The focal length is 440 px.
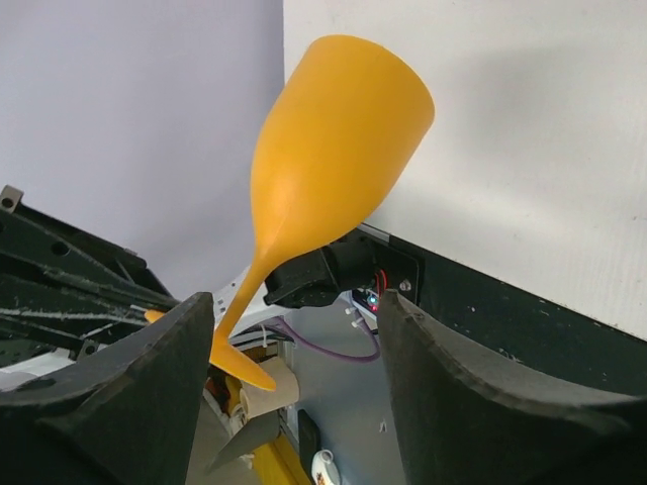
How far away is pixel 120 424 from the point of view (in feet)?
0.230

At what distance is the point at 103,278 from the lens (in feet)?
0.753

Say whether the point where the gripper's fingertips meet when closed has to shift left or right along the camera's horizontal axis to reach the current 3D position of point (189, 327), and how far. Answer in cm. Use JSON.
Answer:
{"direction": "left", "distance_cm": 2.6}

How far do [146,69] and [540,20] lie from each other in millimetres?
548

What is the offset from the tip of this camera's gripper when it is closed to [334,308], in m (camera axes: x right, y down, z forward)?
(0.025, 0.086, 0.543)

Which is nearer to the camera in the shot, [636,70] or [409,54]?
[636,70]

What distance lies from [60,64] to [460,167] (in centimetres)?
56.6

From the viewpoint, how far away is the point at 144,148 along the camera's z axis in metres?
0.689

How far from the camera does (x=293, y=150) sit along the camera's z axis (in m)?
0.212

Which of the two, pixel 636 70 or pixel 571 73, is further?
pixel 571 73

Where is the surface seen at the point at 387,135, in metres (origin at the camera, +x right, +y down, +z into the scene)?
(0.032, -0.053, 0.219)

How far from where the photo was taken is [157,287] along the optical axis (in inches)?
10.42

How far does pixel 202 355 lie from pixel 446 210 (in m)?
0.362

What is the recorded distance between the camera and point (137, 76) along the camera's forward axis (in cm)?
65.2

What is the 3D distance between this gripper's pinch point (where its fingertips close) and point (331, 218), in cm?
8.0

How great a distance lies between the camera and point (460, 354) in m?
0.091

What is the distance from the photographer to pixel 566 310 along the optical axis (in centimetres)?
35.1

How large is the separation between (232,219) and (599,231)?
607mm

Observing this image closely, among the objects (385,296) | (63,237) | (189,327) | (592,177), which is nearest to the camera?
(189,327)

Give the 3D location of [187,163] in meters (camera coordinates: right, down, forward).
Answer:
(-0.231, -0.135, 0.730)

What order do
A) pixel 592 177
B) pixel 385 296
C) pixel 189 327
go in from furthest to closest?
pixel 592 177, pixel 385 296, pixel 189 327

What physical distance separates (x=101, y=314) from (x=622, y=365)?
347 millimetres

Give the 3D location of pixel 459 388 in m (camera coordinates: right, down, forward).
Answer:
(0.024, 0.026, 0.077)

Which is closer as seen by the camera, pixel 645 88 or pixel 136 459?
pixel 136 459

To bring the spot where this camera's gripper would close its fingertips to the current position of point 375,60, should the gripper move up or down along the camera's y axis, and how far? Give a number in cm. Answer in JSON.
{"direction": "up", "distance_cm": 10.8}

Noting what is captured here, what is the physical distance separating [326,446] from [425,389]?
0.780 m

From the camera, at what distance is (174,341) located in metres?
0.100
